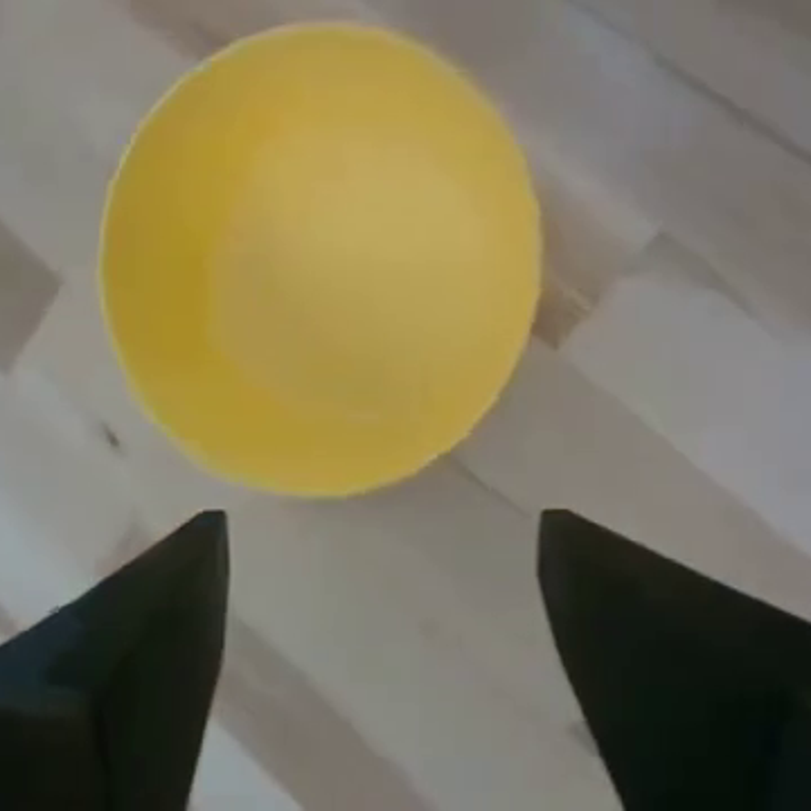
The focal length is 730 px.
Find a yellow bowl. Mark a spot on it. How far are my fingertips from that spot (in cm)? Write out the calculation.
Where the fingertips would meet: pixel (383, 534), depth ≈ 10.9 cm
Yellow bowl: pixel (323, 224), depth ≈ 22.8 cm
Ahead = object depth − fingertip depth = 22.8 − 10.9 = 11.9 cm
Right of the fingertips ≈ -0.7 cm
Down from the fingertips ≈ -7.7 cm
Total distance = √(ahead² + right² + down²) = √(11.9² + (-0.7)² + (-7.7)²) = 14.2 cm
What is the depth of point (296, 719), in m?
0.26
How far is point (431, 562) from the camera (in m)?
0.24
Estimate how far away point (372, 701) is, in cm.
25.0
